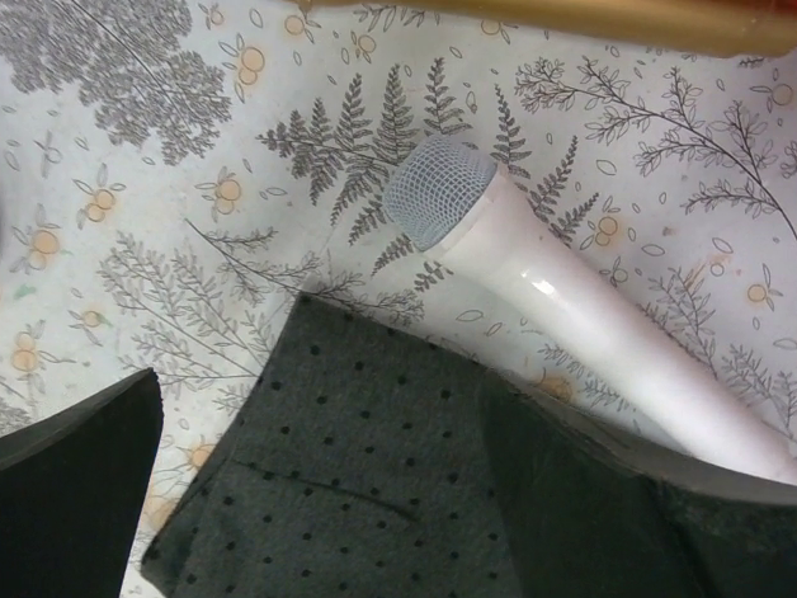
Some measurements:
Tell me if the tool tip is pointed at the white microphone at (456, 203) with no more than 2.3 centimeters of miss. no
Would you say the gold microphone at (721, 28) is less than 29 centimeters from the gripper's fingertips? yes
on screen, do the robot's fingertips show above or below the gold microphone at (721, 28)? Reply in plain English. The robot's fingertips appear below the gold microphone at (721, 28) in the photo.
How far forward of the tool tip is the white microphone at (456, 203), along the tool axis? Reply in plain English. About 8.5 centimeters along the axis.
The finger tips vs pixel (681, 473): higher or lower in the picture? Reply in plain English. In the picture, the finger tips appear higher than pixel (681, 473).
